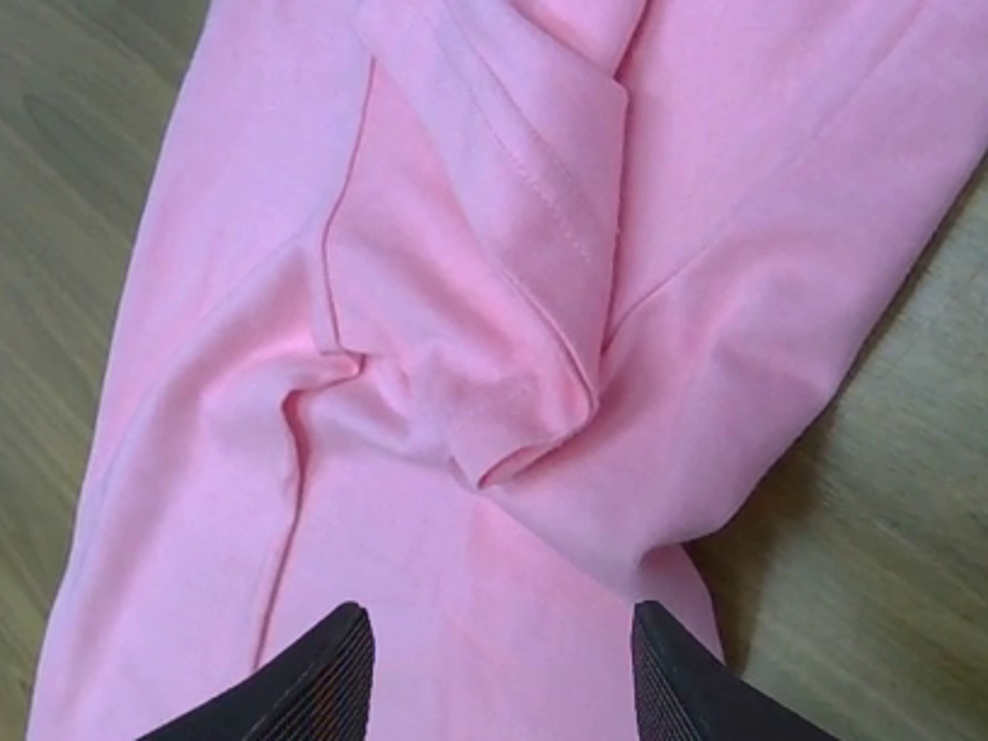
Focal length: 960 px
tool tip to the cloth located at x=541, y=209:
0.10 m
